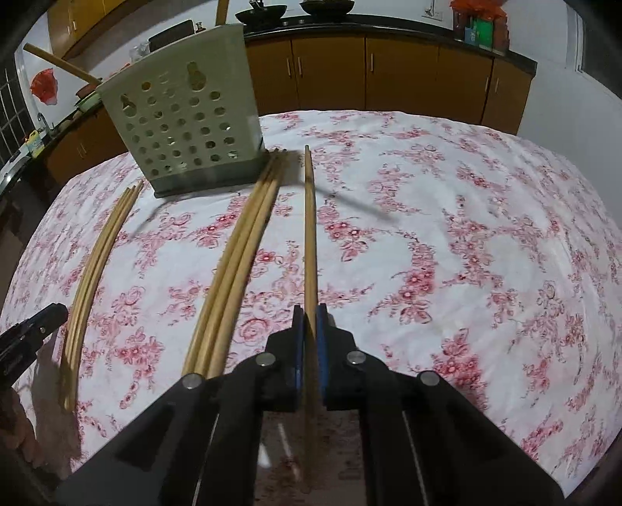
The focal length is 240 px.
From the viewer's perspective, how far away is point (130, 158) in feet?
0.998

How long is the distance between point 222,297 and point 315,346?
63 millimetres

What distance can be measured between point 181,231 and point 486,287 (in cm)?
23.6

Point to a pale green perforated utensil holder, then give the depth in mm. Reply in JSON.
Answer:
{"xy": [182, 116], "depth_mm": 148}

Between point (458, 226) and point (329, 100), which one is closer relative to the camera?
point (458, 226)

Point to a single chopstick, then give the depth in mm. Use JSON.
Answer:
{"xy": [310, 233], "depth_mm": 165}

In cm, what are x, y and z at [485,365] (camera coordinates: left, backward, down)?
(-10.1, -9.8, 6.4)

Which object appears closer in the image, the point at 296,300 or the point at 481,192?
the point at 296,300

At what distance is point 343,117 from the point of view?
0.914 ft

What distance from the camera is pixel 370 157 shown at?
0.220m

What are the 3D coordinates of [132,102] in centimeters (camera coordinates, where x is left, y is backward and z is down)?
(14.5, -12.4, -12.4)

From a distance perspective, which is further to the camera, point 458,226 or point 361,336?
point 458,226

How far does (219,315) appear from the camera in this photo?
131 mm

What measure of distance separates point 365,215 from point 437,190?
7.9 cm

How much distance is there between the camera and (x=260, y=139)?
205mm

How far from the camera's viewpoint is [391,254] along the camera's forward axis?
150 mm

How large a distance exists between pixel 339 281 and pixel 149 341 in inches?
5.25

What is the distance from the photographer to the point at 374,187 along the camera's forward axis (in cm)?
19.2

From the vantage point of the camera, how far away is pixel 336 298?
136mm
